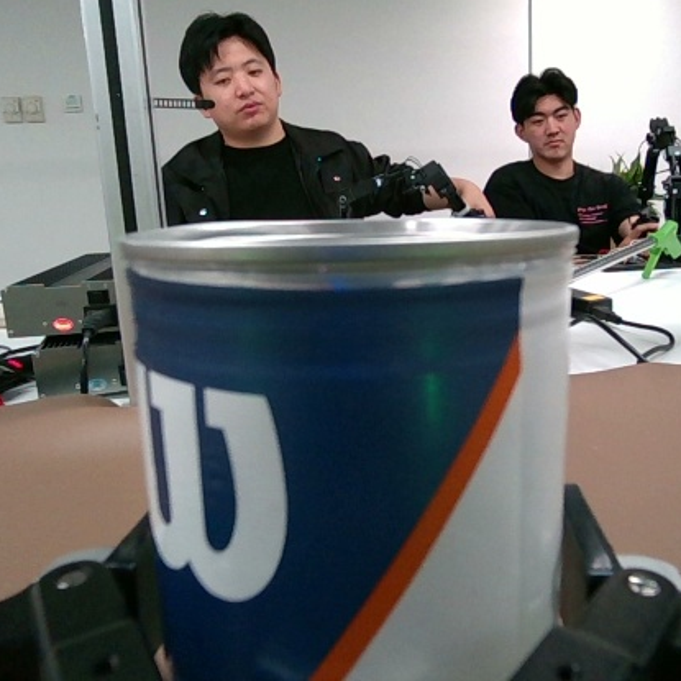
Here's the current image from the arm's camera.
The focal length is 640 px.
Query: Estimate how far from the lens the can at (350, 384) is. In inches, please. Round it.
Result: 3 inches
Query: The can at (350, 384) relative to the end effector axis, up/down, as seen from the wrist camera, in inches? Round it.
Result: Up 2 inches
